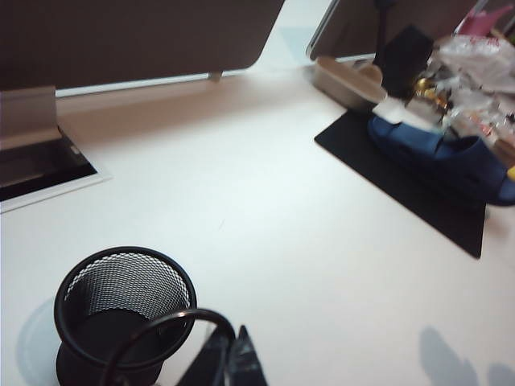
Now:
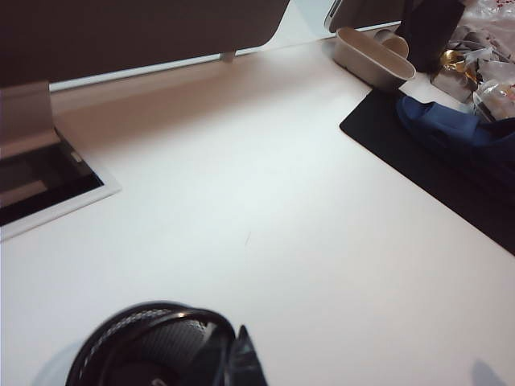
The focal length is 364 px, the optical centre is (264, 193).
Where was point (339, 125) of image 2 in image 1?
[314, 138]
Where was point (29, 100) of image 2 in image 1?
[38, 100]
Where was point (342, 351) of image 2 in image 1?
[301, 321]
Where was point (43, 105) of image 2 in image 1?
[48, 106]
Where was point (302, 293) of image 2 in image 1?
[269, 272]
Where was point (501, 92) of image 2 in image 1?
[467, 116]
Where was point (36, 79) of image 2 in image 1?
[42, 84]
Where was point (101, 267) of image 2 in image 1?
[92, 238]
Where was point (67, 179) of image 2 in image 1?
[67, 167]
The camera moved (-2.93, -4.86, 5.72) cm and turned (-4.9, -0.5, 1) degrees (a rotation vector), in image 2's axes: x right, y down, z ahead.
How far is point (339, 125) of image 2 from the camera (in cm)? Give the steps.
Same point in image 1: (314, 138)
Lens distortion: small
Corrected for the turn = (314, 138) rotated by (4.9, 0.5, -1) degrees = (317, 105)
Shift in x = 317 - 339 = -22 px
Pixels from centre = 317 - 264 = 53 px
Depth = (focal length * move right - pixels from centre * move ahead) / shift = (364 * (-2.93) - 53 * 5.72) / (-22) = (-1066.52 - 303.16) / (-22) = -1369.68 / (-22) = 62.3 cm
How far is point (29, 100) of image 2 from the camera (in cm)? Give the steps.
Same point in image 1: (38, 100)
Lens distortion: small
Corrected for the turn = (38, 100) rotated by (4.9, 0.5, -1) degrees = (35, 71)
Shift in y = 71 - 100 = -29 px
Pixels from centre = 71 - 193 = -122 px
Depth = (focal length * move down - pixels from centre * move ahead) / shift = (364 * (-4.86) - (-122) * 5.72) / (-29) = (-1769.04 - (-697.84)) / (-29) = -1071.2 / (-29) = 36.9 cm
